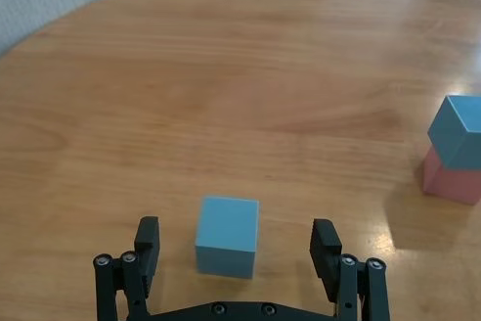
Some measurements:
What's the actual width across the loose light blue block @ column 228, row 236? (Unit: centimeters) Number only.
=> 3.0
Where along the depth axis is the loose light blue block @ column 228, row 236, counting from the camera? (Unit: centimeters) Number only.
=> 18.9
